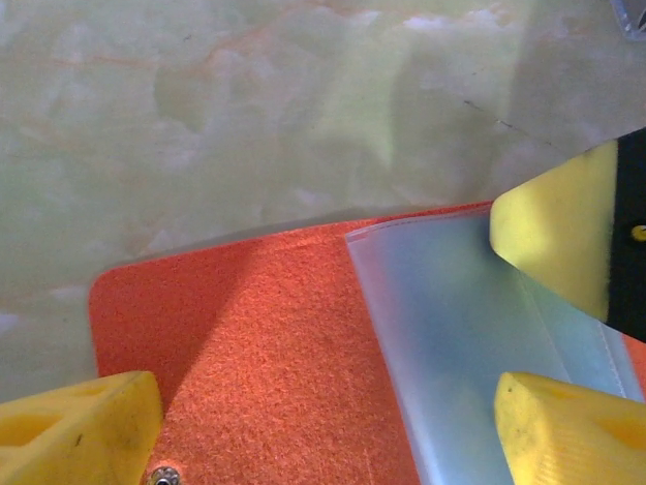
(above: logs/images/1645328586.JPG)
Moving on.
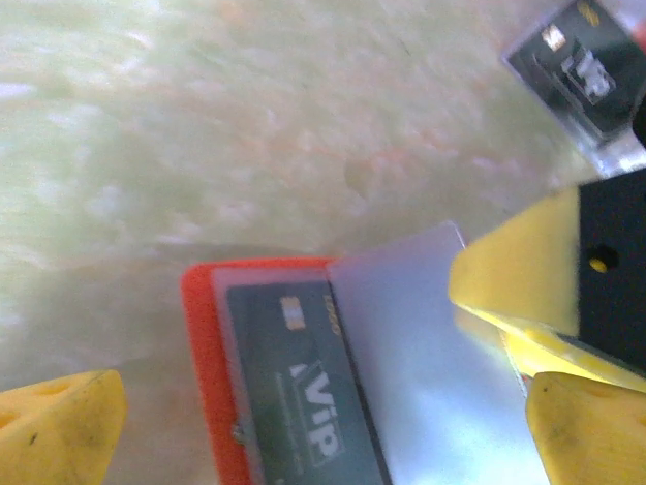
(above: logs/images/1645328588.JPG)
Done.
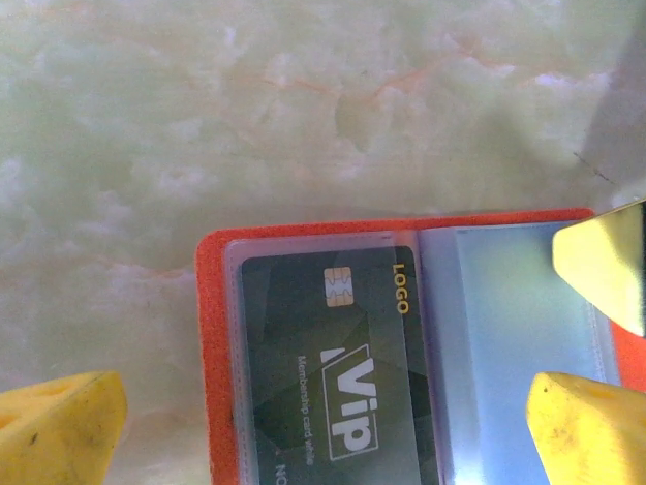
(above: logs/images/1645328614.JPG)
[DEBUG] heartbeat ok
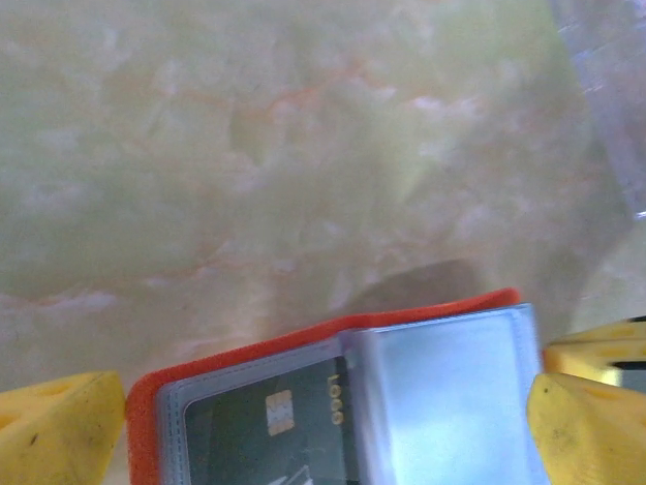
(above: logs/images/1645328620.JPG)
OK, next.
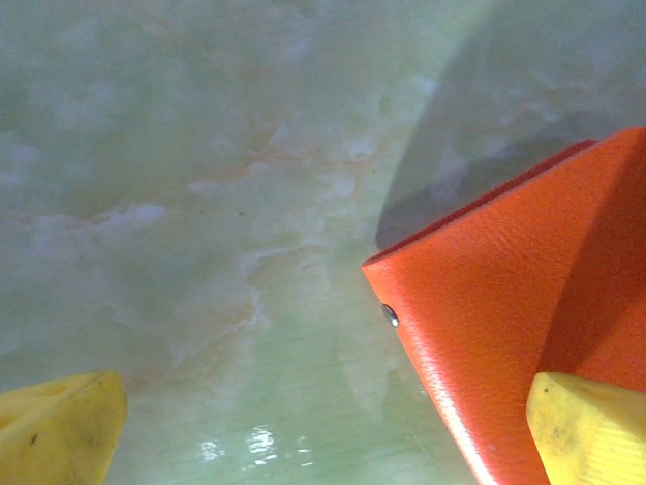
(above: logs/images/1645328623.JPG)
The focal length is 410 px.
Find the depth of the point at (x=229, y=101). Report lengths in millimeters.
around 104 mm
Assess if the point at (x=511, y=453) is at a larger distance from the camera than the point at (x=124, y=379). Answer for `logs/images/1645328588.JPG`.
no
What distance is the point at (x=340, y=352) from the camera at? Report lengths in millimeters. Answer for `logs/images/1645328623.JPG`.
around 107 mm
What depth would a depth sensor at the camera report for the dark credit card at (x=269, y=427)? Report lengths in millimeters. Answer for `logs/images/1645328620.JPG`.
around 112 mm
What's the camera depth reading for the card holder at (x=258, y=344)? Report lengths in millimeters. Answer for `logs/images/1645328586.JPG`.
around 102 mm
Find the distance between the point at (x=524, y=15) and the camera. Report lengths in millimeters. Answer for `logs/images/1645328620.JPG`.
around 214 mm
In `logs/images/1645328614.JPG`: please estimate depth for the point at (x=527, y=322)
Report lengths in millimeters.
around 134 mm
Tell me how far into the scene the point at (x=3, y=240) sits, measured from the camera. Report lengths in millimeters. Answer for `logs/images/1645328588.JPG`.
around 140 mm
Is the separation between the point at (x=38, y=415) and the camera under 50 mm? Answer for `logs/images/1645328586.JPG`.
no
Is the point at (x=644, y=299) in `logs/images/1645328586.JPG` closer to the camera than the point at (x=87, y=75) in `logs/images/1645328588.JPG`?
yes
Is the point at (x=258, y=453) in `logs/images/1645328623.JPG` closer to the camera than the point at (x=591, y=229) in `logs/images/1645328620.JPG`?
yes
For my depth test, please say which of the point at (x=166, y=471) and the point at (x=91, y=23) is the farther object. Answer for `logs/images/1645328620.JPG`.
the point at (x=91, y=23)
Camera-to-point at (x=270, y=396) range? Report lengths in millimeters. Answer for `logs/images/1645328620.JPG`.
around 114 mm
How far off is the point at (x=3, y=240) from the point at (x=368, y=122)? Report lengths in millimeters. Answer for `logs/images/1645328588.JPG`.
around 167 mm
